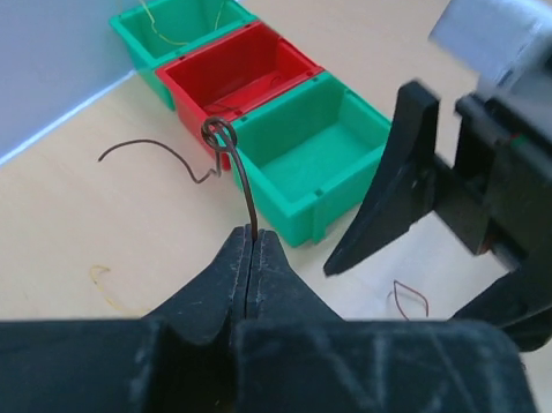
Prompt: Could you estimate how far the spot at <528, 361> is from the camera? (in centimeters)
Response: 37.0 centimeters.

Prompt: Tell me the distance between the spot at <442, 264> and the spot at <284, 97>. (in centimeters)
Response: 21.9 centimeters.

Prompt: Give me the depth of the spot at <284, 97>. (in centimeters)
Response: 44.4 centimeters.

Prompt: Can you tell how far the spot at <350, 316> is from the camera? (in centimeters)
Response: 39.9 centimeters.

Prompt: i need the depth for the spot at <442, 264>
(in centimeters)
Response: 42.1 centimeters.

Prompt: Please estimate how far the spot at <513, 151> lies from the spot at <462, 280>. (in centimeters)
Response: 25.3 centimeters.

